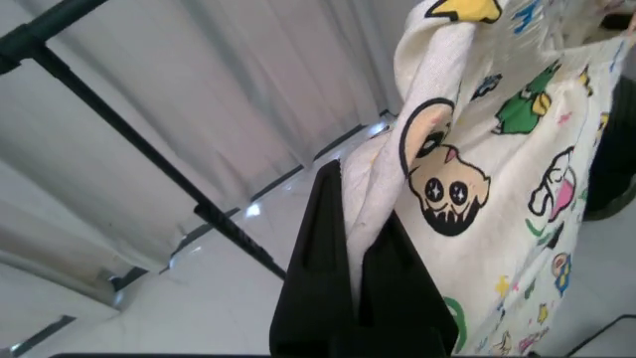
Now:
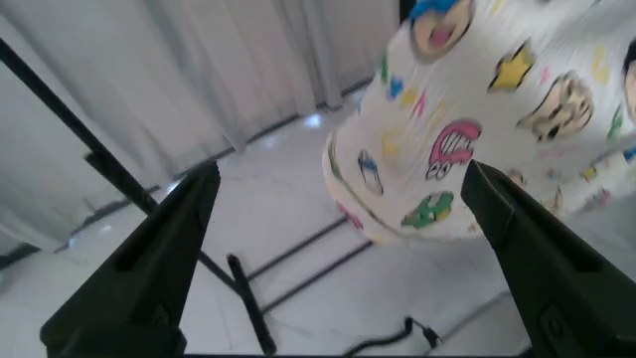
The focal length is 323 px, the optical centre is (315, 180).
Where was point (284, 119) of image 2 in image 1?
[349, 133]
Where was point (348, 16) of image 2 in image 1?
[404, 21]
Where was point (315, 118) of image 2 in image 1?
[379, 126]
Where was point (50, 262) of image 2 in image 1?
[157, 282]
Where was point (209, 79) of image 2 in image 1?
[275, 104]
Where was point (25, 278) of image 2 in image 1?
[139, 297]
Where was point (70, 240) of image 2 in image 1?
[170, 262]
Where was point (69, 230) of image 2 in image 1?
[168, 253]
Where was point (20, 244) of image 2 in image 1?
[132, 267]
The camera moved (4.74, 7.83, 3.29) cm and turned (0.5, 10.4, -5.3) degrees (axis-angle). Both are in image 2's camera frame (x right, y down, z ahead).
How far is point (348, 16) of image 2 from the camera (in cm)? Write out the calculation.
In image 1: (404, 21)
Lens distortion: small
With the camera's turn undone = (404, 21) rotated by (-0.5, -10.4, 5.3) degrees = (357, 36)
Disparity in y = 36 - 16 = 20 px
Pixels from centre = 36 - 180 = -144 px
Depth = (focal length * move down - pixels from centre * move ahead) / disparity = (323 * 7.83 - (-144) * 3.29) / 20 = (2529.09 - (-473.76)) / 20 = 3002.85 / 20 = 150.1 cm
